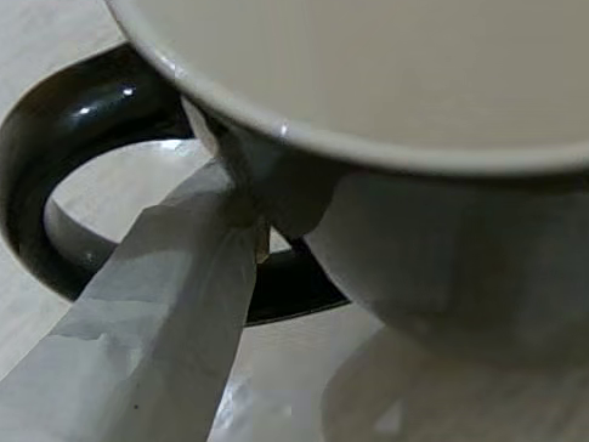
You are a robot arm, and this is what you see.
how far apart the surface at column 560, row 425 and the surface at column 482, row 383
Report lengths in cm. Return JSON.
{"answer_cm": 1.7}

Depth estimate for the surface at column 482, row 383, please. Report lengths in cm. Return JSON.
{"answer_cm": 15.1}

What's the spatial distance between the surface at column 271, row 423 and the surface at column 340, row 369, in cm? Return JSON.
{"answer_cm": 1.7}

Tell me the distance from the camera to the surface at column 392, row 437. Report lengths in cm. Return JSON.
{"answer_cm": 15.2}

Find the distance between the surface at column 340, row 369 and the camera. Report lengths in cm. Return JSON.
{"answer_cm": 16.2}

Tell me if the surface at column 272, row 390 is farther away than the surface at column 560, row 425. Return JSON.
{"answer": true}

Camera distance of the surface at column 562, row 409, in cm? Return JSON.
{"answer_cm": 14.3}

